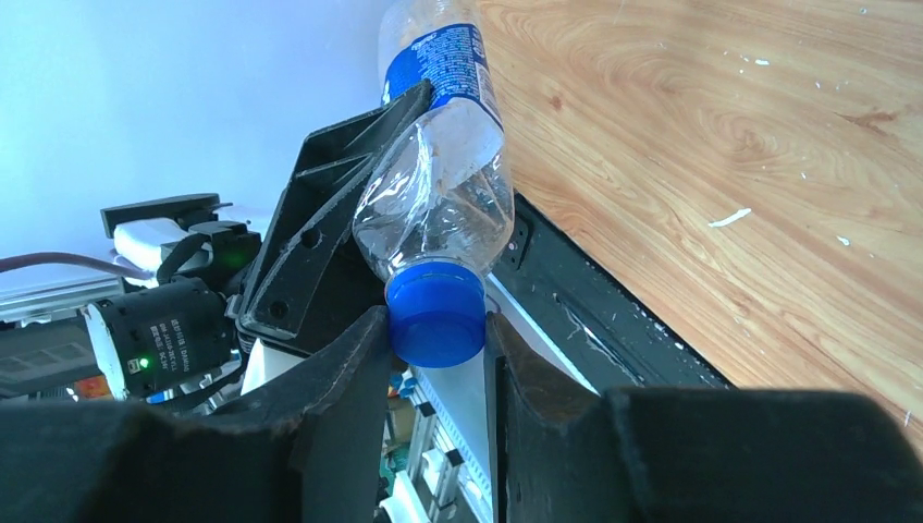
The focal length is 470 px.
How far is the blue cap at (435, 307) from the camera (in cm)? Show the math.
Physical size: about 3.2 cm
Edge pixels: (432, 261), (441, 367)
Size in the image = sqrt((441 - 432)^2 + (367 - 261)^2) = 106 px
Depth = focal length * physical size / size in the image = 470 * 3.2 / 106 = 14.2 cm
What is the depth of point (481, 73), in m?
0.205
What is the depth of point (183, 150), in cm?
67.6
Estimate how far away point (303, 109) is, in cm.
72.6
